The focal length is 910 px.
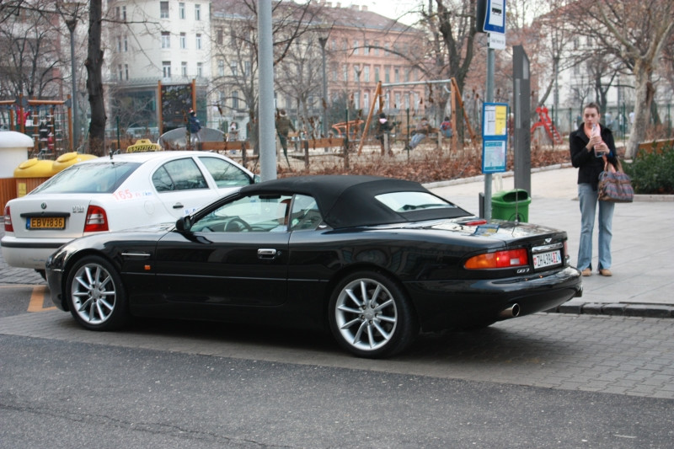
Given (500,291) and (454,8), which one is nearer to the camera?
(500,291)

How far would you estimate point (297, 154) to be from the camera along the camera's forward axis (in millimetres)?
27078

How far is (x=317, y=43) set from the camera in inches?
2970

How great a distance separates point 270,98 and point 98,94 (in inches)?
587

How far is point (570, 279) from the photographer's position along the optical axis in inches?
268

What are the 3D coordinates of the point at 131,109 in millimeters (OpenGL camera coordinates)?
(-17188, 9561, -76125)

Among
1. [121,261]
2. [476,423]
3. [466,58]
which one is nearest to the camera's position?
[476,423]

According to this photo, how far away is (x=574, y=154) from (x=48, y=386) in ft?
19.7

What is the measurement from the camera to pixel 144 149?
1611cm

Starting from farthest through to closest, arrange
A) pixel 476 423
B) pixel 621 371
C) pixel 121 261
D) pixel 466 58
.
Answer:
pixel 466 58 > pixel 121 261 > pixel 621 371 > pixel 476 423

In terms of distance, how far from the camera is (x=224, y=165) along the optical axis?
1181 cm

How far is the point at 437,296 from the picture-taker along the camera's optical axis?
6348 millimetres

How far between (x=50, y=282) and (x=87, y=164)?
2.73 metres

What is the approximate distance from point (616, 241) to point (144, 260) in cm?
696

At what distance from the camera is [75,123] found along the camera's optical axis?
122 feet

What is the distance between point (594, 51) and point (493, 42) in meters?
34.1

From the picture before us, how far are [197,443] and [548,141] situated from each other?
34.9m

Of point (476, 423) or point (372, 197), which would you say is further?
point (372, 197)

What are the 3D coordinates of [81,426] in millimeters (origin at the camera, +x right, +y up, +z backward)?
(-1444, -1142, -5152)

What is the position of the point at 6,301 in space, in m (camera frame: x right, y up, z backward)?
(-3.62, -0.84, -9.98)

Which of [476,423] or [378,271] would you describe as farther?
[378,271]

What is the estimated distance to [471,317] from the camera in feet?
20.7

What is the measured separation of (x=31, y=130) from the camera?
32.2 m
